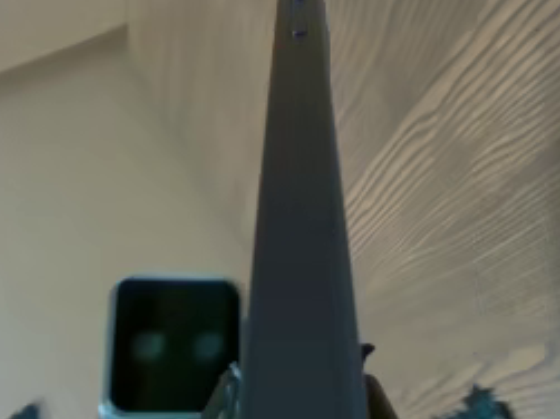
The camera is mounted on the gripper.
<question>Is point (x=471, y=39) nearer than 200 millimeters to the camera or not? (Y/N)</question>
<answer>N.</answer>
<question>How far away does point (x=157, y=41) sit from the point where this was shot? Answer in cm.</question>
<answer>Approximately 83.8 centimeters.</answer>
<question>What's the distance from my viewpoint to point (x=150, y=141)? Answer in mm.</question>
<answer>Approximately 958 millimeters.</answer>
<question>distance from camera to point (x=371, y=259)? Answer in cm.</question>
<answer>Approximately 61.2 centimeters.</answer>
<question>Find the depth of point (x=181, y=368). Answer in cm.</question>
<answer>Approximately 22.1 centimeters.</answer>
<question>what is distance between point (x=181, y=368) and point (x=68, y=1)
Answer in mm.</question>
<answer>Approximately 678 millimeters.</answer>
